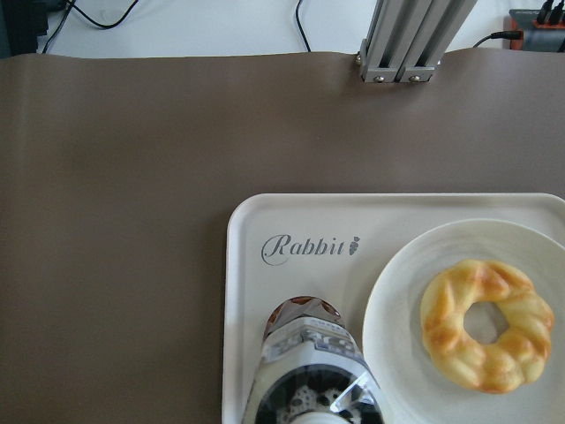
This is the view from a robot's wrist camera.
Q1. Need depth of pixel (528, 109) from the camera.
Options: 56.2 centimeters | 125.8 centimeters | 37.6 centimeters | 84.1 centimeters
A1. 37.6 centimeters

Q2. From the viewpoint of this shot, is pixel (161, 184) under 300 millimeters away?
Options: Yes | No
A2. No

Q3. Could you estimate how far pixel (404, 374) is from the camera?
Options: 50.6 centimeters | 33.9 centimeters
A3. 33.9 centimeters

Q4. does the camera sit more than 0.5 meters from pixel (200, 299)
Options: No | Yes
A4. No

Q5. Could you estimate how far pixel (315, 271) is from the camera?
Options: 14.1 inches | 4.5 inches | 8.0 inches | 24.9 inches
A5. 14.1 inches

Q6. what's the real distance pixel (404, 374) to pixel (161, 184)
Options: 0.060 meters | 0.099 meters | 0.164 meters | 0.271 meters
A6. 0.271 meters

